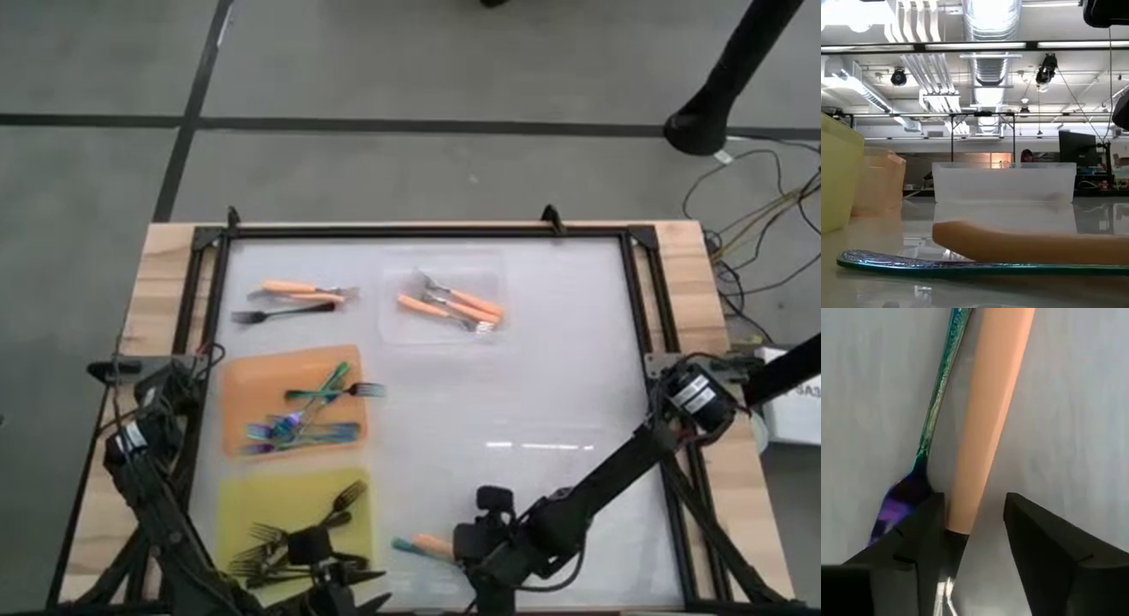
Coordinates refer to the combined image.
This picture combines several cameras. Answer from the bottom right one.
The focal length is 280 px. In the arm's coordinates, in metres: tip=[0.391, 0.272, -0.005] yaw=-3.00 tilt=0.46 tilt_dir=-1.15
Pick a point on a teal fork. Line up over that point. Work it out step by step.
Teal fork: at (938, 402)
Where the gripper would land: (982, 507)
Gap right in the picture ≈ -0.014 m
Gap up in the picture ≈ 0.037 m
Picture right, in the arm's axes = (cos(yaw), sin(yaw)) = (cos(-3.00), sin(-3.00)) = (-0.990, -0.141)
Picture up, in the arm's axes = (-sin(yaw), cos(yaw)) = (0.141, -0.990)
Move = gap right × picture right + gap up × picture up = -0.014 × (-0.990, -0.141) + 0.037 × (0.141, -0.990) = (0.019, -0.035) m
Goal = tip + move = (0.391, 0.272) + (0.019, -0.035) = (0.410, 0.237) m
Distance to move = √(0.019² + (-0.035)²) = 0.040 m
Lined up before moving (within 0.02 m)? 0.040 ≥ 0.02, so no
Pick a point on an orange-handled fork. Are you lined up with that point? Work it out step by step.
Orange-handled fork: at (987, 402)
Where the gripper would land: (982, 507)
Gap right in the picture ≈ 0.003 m
Gap up in the picture ≈ 0.035 m
Picture right, in the arm's axes = (cos(yaw), sin(yaw)) = (cos(-3.00), sin(-3.00)) = (-0.990, -0.141)
Picture up, in the arm's axes = (-sin(yaw), cos(yaw)) = (0.141, -0.990)
Move = gap right × picture right + gap up × picture up = 0.003 × (-0.990, -0.141) + 0.035 × (0.141, -0.990) = (0.002, -0.035) m
Goal = tip + move = (0.391, 0.272) + (0.002, -0.035) = (0.393, 0.237) m
Distance to move = √(0.002² + (-0.035)²) = 0.035 m
Lined up (within 0.02 m)? 0.035 ≥ 0.02, so no
